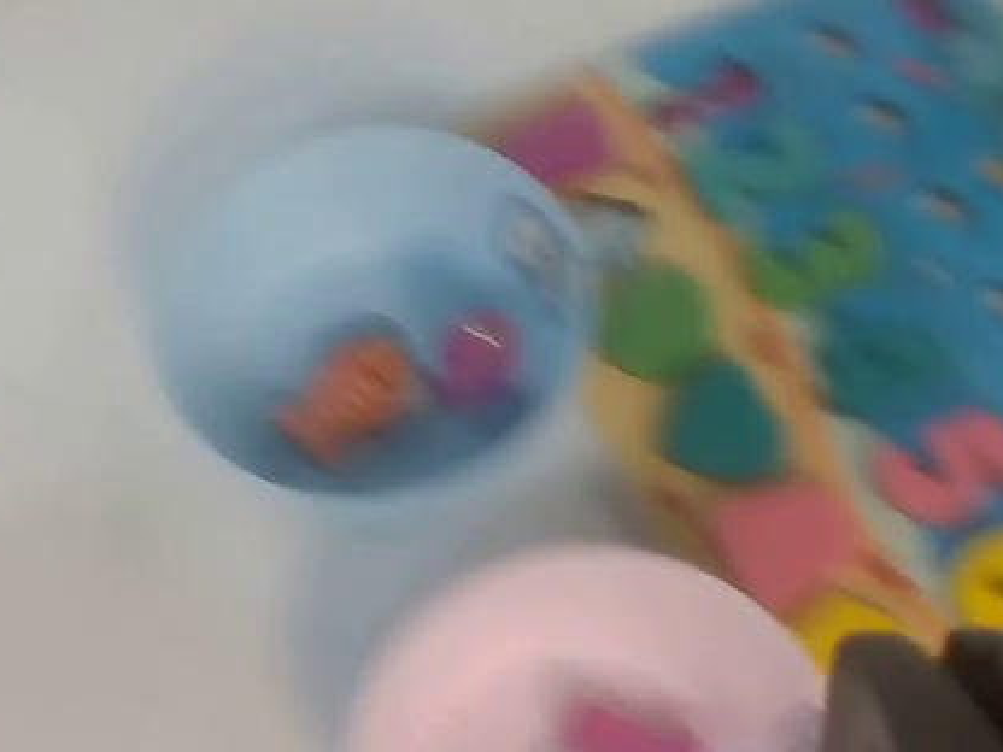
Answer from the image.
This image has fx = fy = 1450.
The z-distance from the camera to the bowl is 434 millimeters.
In reality, the bowl is 126 millimeters wide.
